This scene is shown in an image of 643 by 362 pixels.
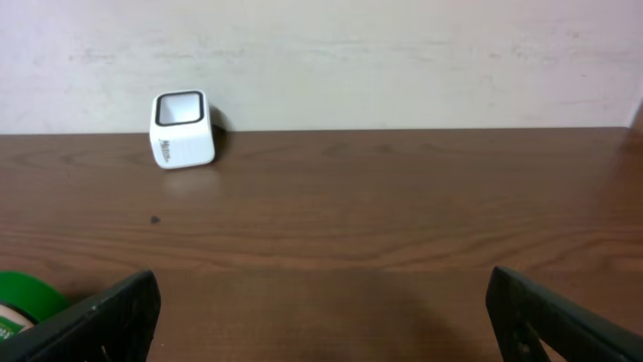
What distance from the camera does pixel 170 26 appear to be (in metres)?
0.533

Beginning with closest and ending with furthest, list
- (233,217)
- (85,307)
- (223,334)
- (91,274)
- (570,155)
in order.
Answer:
1. (85,307)
2. (223,334)
3. (91,274)
4. (233,217)
5. (570,155)

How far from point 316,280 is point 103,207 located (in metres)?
0.304

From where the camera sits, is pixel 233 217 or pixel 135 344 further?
pixel 233 217

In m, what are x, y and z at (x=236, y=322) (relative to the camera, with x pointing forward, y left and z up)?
(0.273, 0.069, -0.120)

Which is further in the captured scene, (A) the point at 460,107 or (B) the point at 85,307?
(A) the point at 460,107

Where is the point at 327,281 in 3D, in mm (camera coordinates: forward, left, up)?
(308, -8, -96)

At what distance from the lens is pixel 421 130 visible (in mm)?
601

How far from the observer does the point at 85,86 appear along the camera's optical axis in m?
0.588

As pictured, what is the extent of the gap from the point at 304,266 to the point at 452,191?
0.227m

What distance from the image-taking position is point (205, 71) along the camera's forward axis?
56.9 centimetres

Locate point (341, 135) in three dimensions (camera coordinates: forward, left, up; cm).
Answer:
(58.9, -4.1, 8.0)

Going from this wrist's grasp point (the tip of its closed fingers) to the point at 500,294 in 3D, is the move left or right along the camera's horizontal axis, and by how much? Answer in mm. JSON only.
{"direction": "right", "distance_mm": 50}

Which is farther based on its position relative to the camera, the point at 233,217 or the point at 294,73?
the point at 294,73

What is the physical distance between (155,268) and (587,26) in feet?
2.333

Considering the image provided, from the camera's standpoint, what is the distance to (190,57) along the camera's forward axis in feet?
1.830

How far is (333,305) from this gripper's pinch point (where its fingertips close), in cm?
20.5

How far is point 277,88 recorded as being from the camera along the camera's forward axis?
0.581m

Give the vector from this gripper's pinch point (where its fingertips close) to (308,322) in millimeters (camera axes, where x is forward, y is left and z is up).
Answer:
(176, 8, -84)

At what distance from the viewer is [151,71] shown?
0.571m

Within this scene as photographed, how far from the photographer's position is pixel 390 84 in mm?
572

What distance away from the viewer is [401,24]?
0.523m

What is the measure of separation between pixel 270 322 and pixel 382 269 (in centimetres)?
11.6

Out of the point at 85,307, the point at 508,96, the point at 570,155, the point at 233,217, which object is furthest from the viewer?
the point at 508,96

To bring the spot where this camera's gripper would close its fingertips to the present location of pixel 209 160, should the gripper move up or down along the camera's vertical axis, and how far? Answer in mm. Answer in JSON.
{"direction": "up", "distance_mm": 65}

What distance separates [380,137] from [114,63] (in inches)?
19.10

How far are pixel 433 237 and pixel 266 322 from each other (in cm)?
19.6
